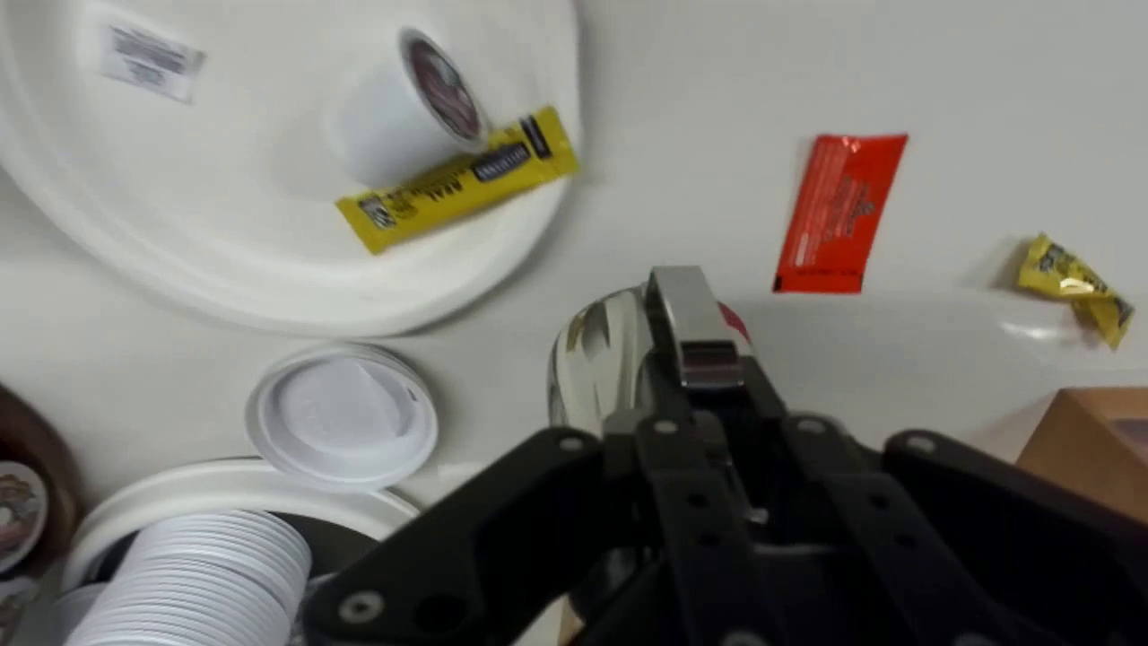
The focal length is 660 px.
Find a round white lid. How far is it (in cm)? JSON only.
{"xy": [341, 414], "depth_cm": 34.9}
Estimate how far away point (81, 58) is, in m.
0.255
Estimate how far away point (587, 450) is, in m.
0.118
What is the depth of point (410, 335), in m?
0.337
